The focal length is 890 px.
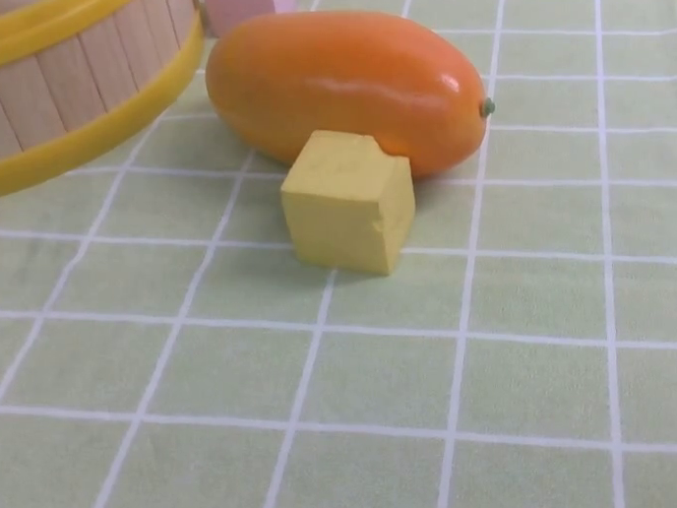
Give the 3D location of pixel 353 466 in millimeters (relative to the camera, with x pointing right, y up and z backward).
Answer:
(5, -66, -277)

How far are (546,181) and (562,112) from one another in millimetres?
50

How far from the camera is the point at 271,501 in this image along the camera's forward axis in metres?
0.273

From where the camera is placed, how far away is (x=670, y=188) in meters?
0.349

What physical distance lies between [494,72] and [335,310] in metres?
0.166

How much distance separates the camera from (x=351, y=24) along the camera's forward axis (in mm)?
347

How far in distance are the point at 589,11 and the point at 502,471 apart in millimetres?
281

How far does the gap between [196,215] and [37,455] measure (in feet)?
0.389

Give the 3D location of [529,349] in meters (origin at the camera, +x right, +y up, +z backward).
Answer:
(0.065, -0.033, -0.300)

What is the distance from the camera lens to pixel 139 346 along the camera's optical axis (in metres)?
0.328

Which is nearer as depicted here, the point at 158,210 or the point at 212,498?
the point at 212,498

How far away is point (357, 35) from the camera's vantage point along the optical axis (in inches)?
13.46

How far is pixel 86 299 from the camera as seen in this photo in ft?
1.141

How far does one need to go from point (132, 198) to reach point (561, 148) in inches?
7.24

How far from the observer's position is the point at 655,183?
1.154ft

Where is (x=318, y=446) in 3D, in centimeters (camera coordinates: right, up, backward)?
(-0.6, -6.1, -28.5)

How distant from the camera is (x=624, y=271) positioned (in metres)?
0.320

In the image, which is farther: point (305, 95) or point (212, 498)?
point (305, 95)

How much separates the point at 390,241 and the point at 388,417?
7.0cm

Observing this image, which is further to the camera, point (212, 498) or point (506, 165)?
point (506, 165)

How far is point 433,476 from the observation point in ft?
0.885
